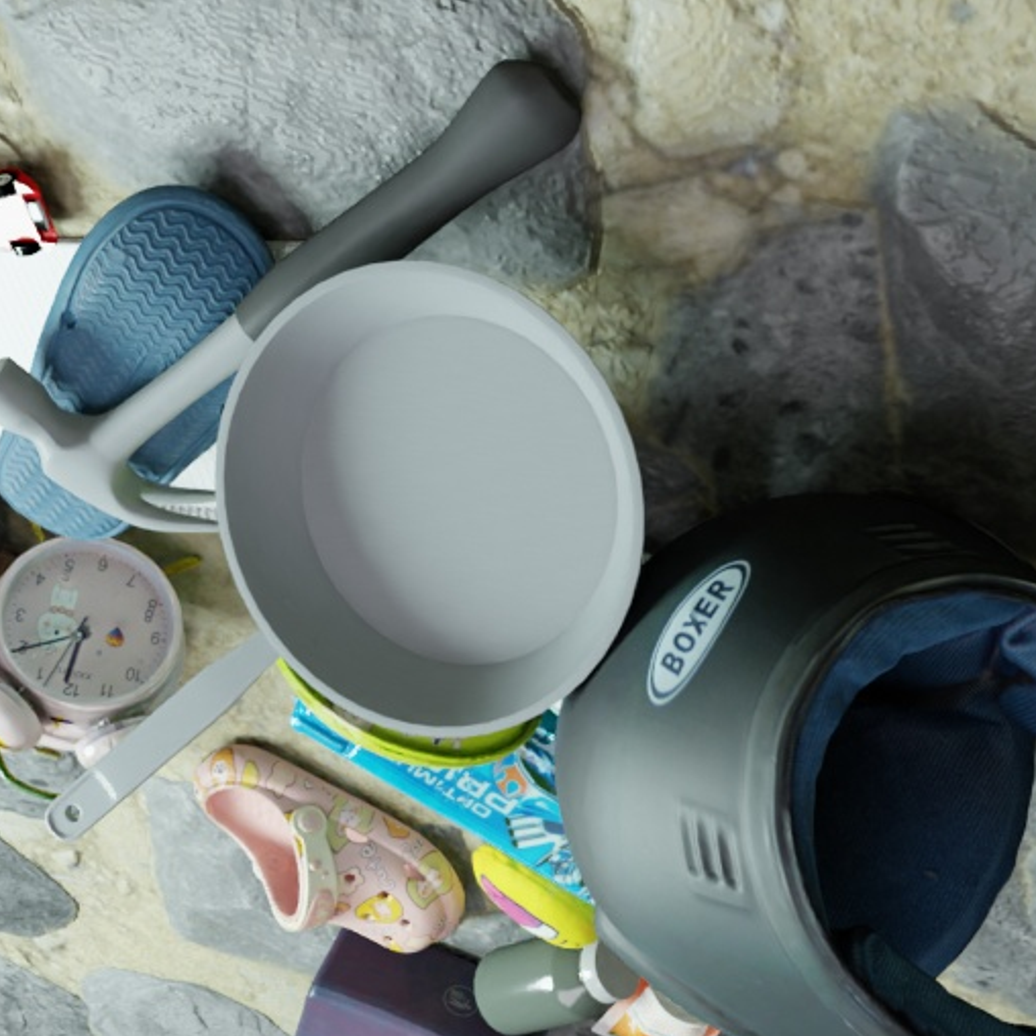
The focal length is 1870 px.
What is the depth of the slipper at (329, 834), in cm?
118.4
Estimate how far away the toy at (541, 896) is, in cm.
114.7
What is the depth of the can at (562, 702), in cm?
95.1
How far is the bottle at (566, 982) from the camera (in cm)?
121.1
